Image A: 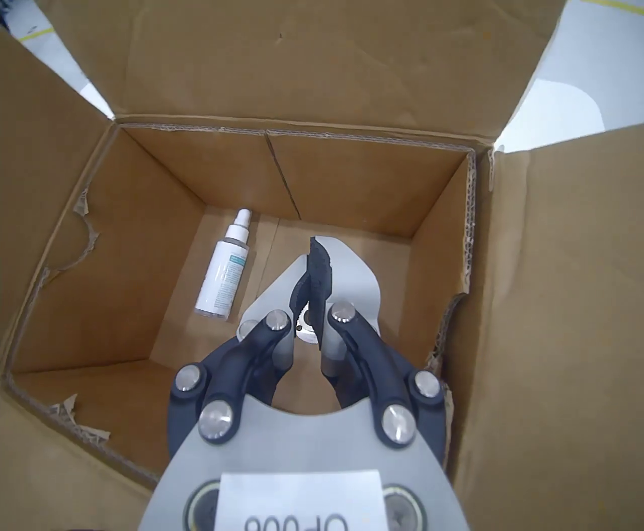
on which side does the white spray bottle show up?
Left
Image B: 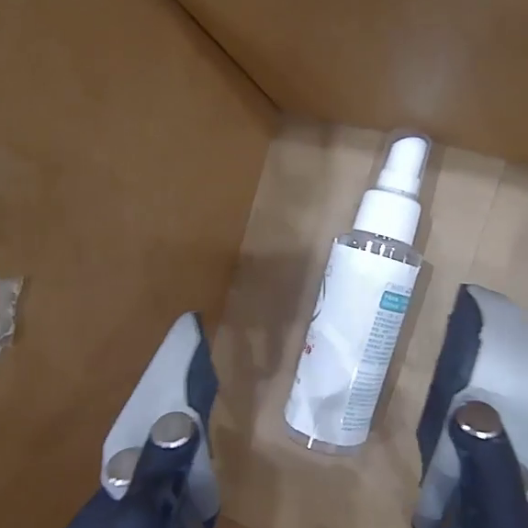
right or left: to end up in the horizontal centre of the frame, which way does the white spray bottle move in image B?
Left
